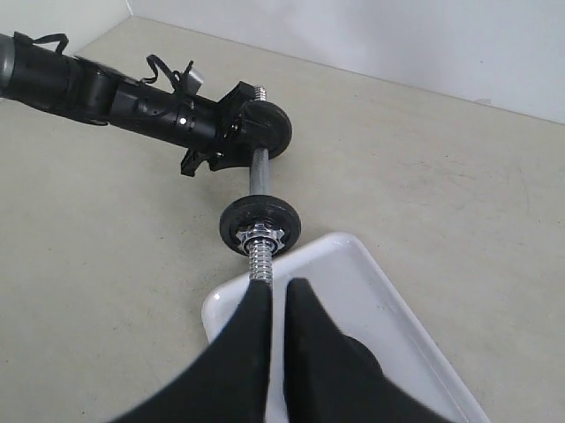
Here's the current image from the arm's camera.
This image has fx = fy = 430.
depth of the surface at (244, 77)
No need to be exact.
That's 80 centimetres.
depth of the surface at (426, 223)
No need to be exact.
That's 51 centimetres.
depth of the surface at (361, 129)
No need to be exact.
That's 64 centimetres.
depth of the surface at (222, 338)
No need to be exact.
That's 8 centimetres.
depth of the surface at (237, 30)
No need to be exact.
That's 86 centimetres.
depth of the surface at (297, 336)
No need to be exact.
That's 9 centimetres.
